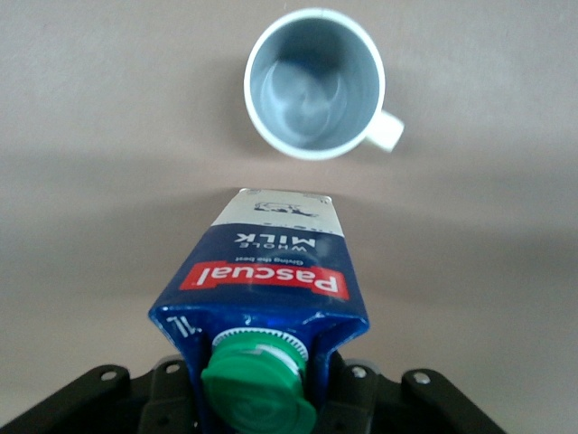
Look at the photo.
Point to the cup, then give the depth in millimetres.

(315, 83), 285 millimetres

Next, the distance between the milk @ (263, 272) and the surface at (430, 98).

Approximately 239 millimetres

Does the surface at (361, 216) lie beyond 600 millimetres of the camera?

Nope

